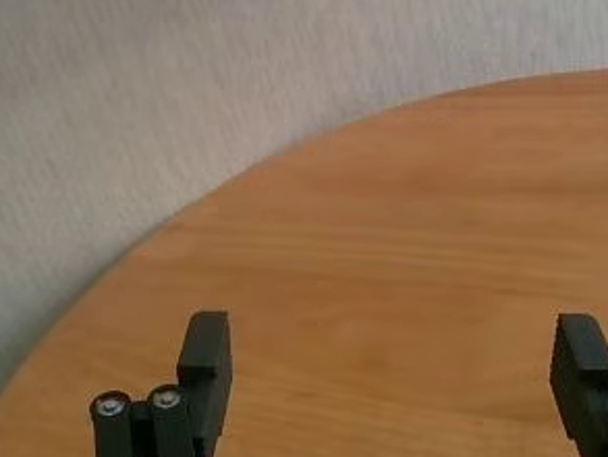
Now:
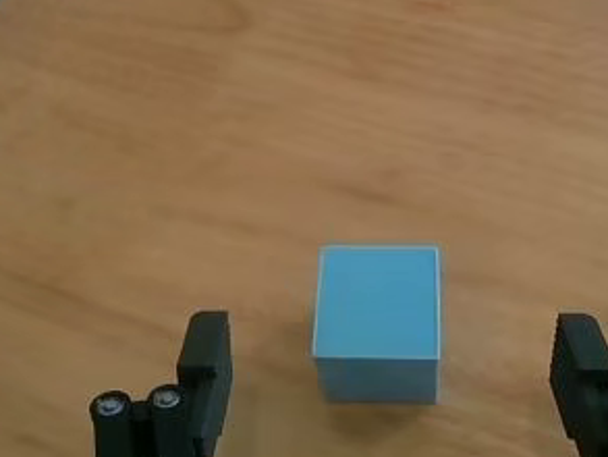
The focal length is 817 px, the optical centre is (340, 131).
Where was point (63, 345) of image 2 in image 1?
out of view
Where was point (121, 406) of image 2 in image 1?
on the gripper
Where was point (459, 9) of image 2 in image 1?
[329, 396]
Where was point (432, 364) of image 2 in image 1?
out of view
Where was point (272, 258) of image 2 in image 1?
out of view
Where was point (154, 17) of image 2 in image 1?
hidden
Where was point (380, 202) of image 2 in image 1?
out of view
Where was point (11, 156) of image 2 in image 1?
out of view
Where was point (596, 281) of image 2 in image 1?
out of view
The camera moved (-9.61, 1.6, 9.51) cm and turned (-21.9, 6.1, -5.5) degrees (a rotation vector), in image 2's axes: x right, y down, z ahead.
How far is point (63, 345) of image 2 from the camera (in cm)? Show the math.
In image 1: out of view, so can't triangulate
Estimated depth ≈ 23.2 cm
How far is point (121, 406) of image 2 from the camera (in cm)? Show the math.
In image 1: it moves with the camera, so can't triangulate
Estimated depth ≈ 14.2 cm
